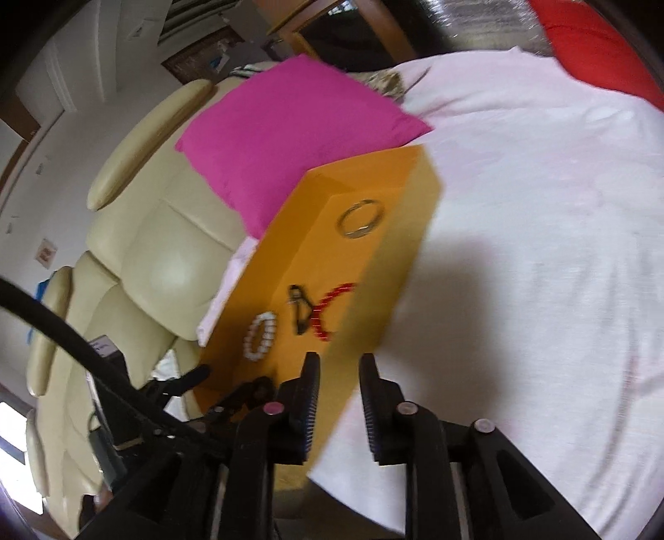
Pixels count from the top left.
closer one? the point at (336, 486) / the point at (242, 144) point at (336, 486)
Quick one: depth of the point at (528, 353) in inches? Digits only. 5.5
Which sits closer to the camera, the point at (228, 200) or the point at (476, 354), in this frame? point at (476, 354)
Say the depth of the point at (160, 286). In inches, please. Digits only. 17.9
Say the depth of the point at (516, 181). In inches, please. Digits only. 8.2
